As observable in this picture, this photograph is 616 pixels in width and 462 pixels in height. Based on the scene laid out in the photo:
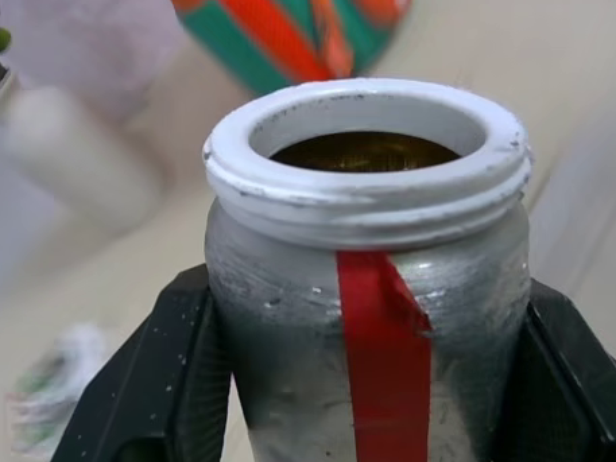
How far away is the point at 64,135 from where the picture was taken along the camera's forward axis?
0.48 metres

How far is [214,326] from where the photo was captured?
7.5cm

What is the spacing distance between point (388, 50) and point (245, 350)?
0.45 metres

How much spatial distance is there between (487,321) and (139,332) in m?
0.04

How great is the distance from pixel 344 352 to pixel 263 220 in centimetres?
1.8

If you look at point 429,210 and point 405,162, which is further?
point 405,162

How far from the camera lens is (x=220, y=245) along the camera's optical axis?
69 millimetres

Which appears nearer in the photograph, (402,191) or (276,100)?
(402,191)

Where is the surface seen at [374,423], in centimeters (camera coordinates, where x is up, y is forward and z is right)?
(-2.5, 6.8, 0.8)

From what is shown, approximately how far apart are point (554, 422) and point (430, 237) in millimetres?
28

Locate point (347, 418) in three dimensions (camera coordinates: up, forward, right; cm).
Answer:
(-2.4, 6.8, 0.5)

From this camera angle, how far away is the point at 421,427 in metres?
0.07

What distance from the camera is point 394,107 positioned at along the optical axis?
7.9 cm

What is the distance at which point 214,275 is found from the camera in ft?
0.24

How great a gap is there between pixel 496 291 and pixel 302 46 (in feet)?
1.23

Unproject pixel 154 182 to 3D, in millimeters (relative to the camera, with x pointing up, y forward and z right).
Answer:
(47, 518, -148)

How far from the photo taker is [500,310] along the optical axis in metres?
0.06

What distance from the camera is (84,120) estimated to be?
0.49m

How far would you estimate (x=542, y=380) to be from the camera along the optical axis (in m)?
0.07

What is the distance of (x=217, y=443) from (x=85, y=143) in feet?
1.54
